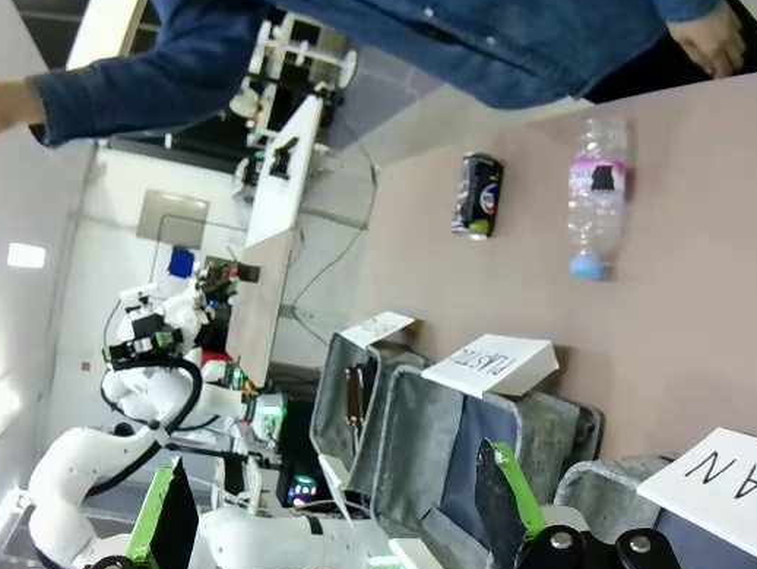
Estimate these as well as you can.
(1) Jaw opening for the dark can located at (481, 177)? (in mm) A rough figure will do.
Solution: 55 mm.
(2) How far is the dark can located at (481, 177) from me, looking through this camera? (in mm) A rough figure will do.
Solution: 649 mm.
